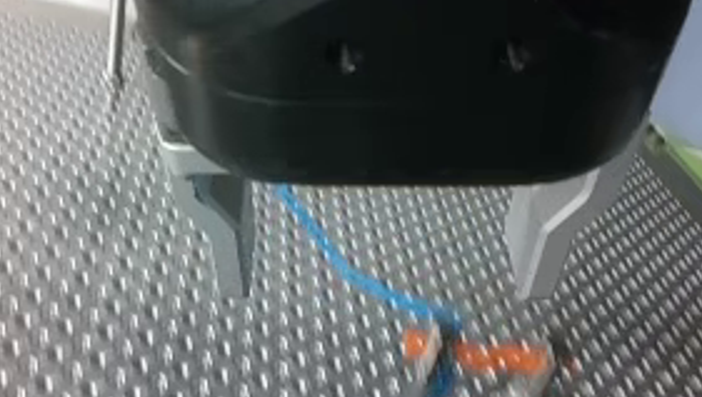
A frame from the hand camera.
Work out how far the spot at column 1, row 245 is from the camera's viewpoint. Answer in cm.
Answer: Roughly 41.9 cm
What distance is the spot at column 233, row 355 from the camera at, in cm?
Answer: Roughly 39.1 cm
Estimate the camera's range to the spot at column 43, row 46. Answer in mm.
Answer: Roughly 661 mm
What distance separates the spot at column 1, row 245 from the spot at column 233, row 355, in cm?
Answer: Roughly 14.8 cm
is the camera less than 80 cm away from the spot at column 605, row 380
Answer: Yep
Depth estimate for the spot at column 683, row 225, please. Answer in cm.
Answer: Roughly 67.6 cm
